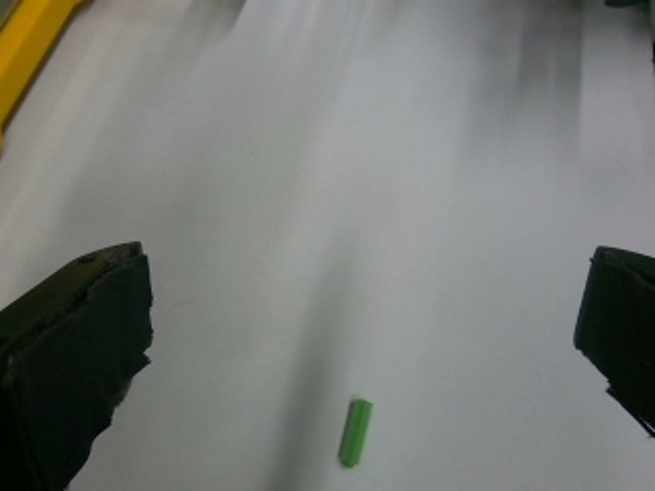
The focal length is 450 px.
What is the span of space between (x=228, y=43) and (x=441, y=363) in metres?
0.195

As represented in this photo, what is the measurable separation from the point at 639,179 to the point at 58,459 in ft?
0.955

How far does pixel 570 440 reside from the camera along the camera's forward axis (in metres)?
0.191

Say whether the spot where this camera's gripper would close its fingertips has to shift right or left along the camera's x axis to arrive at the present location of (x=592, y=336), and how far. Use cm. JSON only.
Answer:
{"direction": "right", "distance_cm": 4.3}

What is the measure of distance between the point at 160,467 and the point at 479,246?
0.168 metres

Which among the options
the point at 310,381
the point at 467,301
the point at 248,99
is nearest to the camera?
the point at 310,381

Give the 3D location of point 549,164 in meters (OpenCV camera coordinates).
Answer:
(0.121, -0.044, 0.242)

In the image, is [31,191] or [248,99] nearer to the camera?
[31,191]

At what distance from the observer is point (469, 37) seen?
0.876 ft

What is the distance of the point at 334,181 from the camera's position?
218 millimetres

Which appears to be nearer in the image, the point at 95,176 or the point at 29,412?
the point at 29,412

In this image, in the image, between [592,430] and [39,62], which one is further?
[39,62]

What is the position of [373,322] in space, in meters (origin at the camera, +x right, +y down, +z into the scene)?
(0.020, 0.034, 0.195)

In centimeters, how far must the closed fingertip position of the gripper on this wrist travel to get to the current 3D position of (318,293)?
8.4

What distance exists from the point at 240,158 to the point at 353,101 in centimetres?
7.0

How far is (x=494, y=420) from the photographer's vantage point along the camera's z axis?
7.42 inches

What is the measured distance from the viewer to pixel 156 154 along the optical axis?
0.680ft

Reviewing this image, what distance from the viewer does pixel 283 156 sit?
0.218 metres

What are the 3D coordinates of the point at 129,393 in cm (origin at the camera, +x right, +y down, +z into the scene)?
(-7.6, 5.7, 16.9)

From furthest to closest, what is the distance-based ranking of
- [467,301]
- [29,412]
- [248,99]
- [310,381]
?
[248,99] > [467,301] > [310,381] > [29,412]

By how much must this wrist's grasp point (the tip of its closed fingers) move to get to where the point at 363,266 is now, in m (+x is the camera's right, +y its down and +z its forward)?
(0.008, 0.002, 0.090)

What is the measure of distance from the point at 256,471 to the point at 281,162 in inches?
5.33

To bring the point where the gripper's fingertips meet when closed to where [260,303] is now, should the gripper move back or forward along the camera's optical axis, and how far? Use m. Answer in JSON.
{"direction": "forward", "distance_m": 0.076}

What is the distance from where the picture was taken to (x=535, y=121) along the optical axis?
252mm

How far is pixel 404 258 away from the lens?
20.8 centimetres

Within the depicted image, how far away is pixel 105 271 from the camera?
7.7 centimetres

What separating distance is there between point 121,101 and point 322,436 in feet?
0.592
